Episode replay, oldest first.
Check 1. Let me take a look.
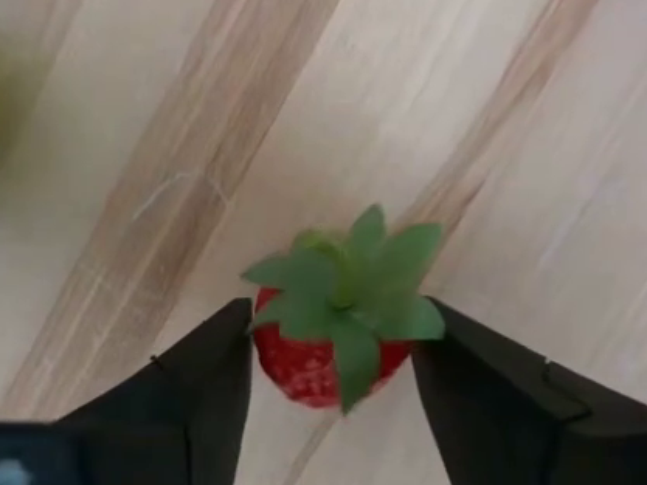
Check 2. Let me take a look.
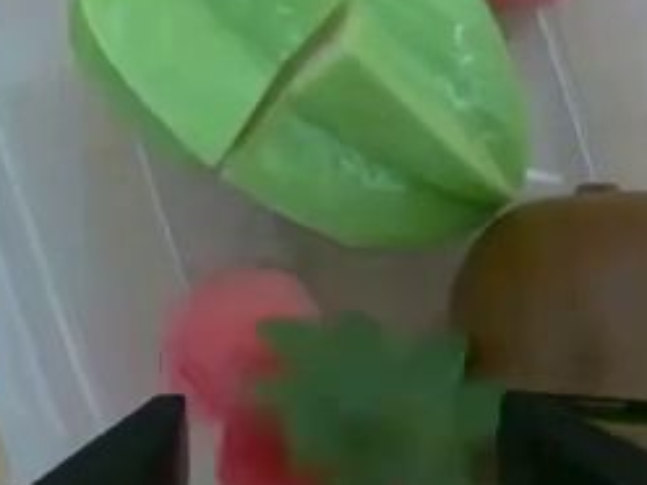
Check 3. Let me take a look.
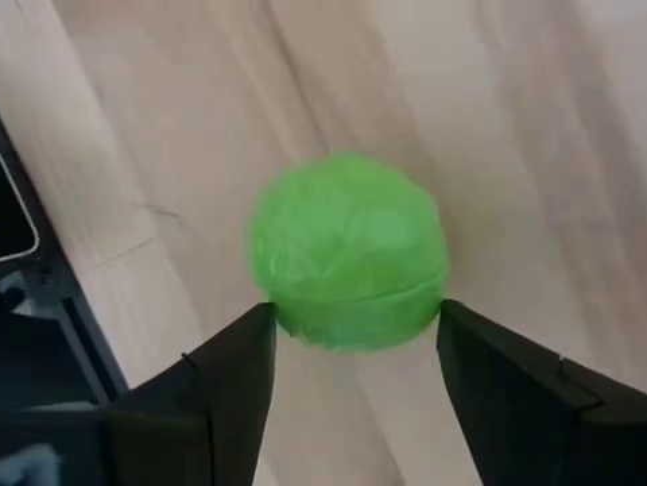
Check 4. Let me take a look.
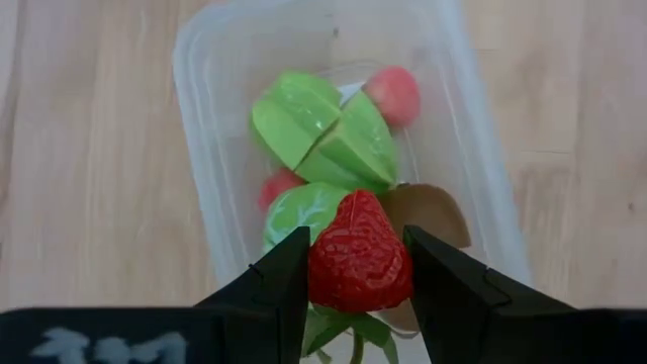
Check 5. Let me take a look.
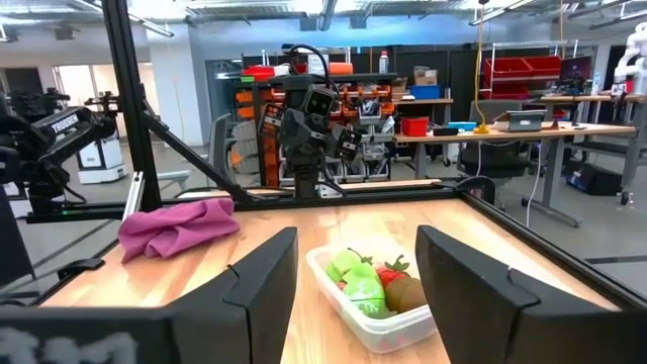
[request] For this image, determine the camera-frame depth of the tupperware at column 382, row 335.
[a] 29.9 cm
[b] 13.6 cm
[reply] a
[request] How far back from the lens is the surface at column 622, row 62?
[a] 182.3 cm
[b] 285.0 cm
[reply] b
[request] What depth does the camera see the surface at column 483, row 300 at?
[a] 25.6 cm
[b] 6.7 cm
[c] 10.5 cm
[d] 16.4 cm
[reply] b
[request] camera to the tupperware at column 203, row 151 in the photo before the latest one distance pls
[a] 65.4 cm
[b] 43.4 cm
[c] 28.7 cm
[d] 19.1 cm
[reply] d
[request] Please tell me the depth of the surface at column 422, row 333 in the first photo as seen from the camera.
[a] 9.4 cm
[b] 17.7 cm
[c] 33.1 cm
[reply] a
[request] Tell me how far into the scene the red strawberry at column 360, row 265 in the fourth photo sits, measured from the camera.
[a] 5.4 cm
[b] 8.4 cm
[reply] b
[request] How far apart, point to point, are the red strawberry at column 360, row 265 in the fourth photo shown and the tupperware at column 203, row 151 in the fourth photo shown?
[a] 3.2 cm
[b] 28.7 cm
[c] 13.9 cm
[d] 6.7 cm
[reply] c
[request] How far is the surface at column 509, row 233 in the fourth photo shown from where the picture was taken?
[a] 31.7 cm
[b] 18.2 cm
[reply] b
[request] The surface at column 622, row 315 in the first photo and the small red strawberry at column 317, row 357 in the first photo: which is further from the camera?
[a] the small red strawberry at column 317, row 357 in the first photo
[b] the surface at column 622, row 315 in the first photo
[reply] b
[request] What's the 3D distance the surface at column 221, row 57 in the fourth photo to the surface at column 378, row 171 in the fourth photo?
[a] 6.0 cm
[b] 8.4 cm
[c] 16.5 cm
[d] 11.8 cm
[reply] d
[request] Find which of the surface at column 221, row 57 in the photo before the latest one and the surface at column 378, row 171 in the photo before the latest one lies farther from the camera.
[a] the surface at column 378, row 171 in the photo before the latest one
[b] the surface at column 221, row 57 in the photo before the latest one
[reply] b
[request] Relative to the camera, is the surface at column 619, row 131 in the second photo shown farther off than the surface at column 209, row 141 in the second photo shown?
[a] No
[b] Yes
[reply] b
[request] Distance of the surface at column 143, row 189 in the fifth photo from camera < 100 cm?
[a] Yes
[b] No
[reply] a
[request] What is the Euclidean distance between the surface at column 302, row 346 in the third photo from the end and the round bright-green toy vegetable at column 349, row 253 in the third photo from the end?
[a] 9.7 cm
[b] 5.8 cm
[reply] b
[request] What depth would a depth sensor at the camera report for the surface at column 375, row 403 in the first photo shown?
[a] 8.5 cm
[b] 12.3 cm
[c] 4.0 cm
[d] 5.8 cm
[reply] b
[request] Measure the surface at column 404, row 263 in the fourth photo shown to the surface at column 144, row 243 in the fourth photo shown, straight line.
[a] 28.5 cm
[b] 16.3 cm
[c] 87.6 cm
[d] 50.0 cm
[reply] b
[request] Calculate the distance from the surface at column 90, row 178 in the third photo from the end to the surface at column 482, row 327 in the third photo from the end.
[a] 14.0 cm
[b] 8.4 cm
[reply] a
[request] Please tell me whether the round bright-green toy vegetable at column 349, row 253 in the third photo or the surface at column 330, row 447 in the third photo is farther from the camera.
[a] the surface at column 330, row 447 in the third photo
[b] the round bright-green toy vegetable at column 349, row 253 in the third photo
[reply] a
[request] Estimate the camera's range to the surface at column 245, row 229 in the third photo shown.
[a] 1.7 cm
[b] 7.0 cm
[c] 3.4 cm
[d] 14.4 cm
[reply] d
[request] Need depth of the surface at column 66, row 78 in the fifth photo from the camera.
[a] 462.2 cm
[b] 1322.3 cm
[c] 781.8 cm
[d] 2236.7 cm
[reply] a
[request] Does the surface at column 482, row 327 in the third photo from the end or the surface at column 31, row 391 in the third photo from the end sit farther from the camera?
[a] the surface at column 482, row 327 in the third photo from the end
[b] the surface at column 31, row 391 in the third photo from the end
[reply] b
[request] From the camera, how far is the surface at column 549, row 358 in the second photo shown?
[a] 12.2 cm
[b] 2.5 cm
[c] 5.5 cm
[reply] a
